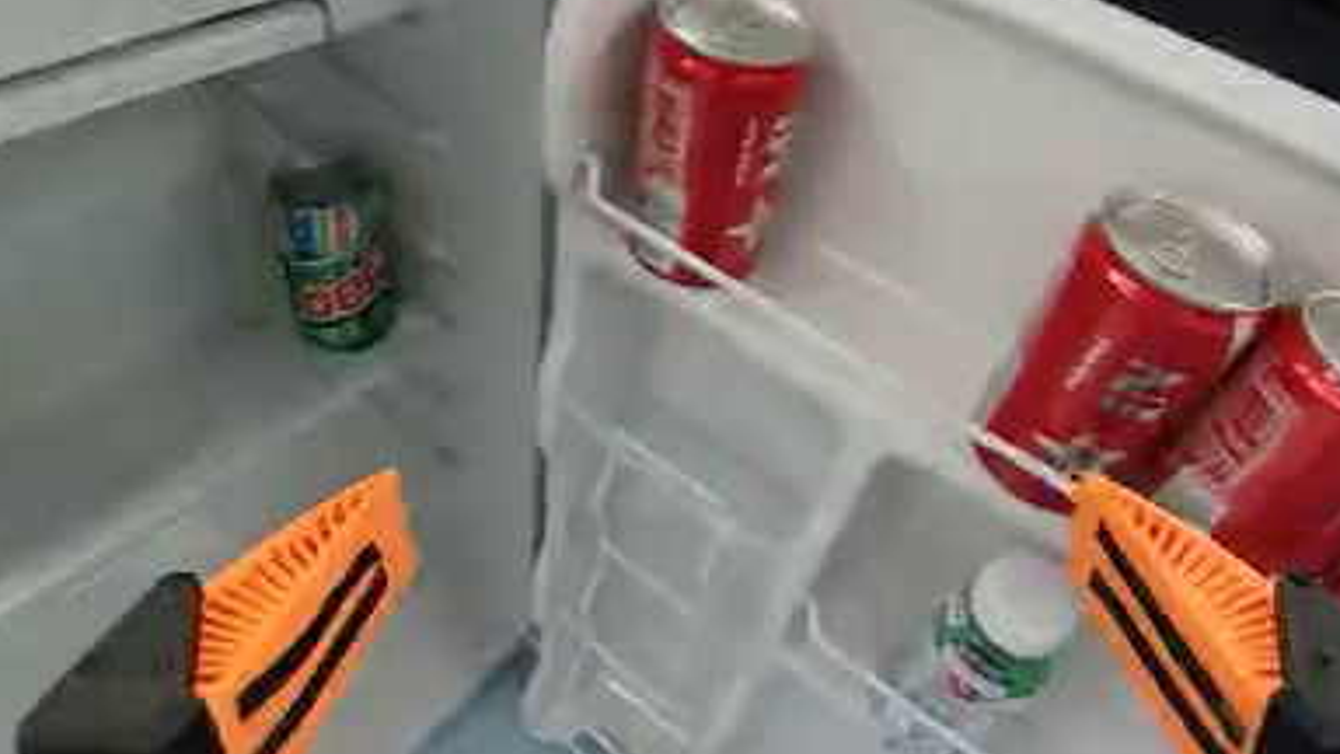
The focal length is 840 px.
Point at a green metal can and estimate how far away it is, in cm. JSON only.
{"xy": [333, 207], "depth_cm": 47.1}
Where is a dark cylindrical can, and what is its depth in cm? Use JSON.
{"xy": [1163, 294], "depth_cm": 22.9}
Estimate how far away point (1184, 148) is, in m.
0.254
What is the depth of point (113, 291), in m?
0.607
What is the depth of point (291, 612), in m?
0.133
